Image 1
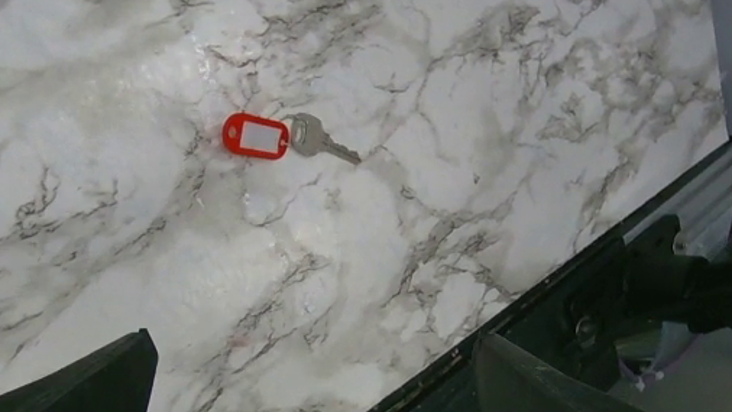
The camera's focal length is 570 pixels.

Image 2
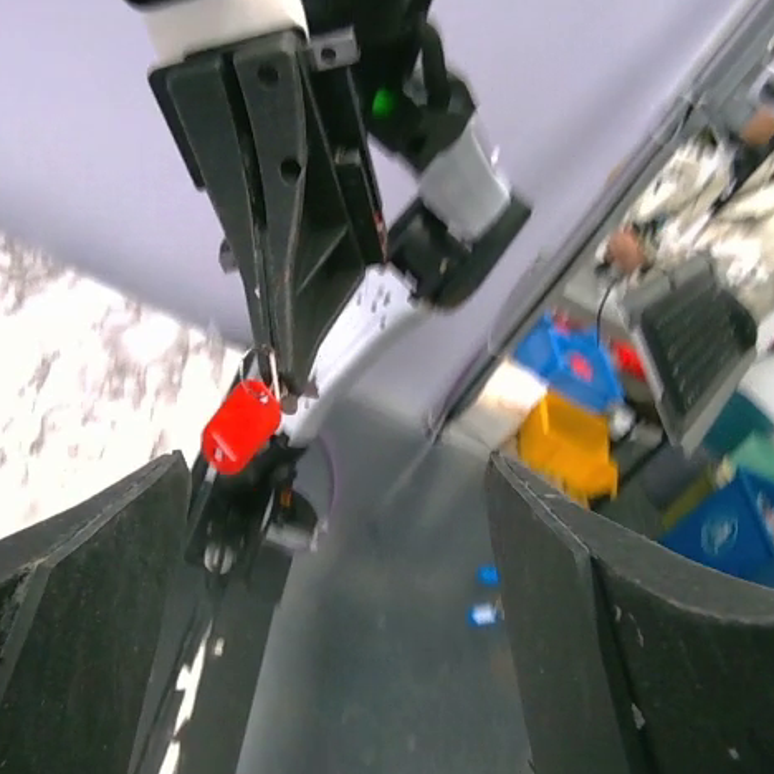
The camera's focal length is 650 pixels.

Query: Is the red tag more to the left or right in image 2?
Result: left
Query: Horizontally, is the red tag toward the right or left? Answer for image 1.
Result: left
